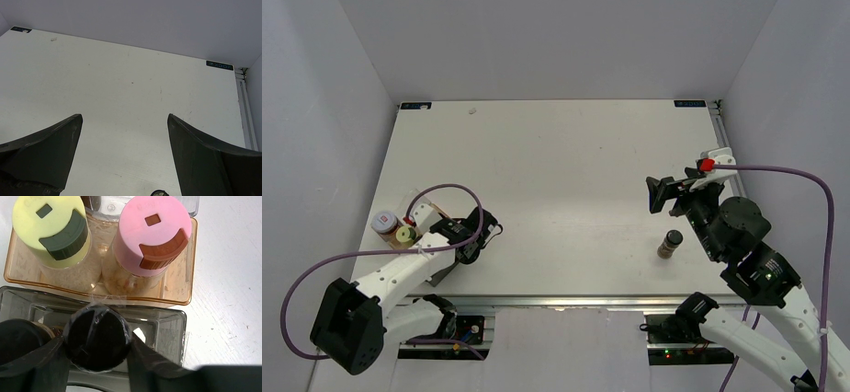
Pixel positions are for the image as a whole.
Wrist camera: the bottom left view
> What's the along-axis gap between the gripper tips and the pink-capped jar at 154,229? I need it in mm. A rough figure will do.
34 millimetres
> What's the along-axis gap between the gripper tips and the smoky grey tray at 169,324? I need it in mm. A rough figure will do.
28 millimetres
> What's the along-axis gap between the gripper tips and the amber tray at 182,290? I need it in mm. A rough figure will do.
37 millimetres
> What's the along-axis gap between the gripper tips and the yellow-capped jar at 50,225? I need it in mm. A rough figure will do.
34 millimetres
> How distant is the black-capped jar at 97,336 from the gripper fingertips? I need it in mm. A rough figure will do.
36 millimetres
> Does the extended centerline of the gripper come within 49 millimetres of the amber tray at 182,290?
no
